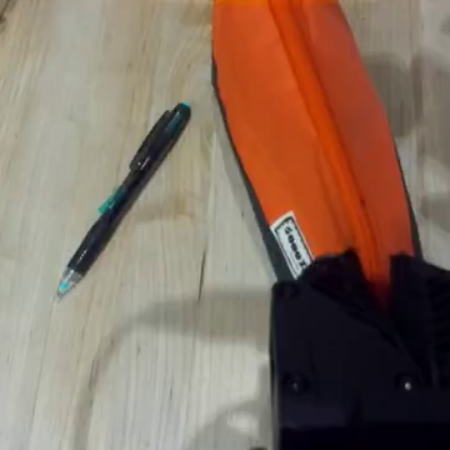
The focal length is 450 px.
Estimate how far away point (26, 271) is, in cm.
28.8
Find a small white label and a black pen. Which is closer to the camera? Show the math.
Small white label: pixel (285, 229), depth: about 21.3 cm
Black pen: pixel (165, 131), depth: about 29.8 cm
Depths: 21.3 < 29.8
Closer: small white label
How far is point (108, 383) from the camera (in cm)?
26.6
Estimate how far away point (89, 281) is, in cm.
28.3
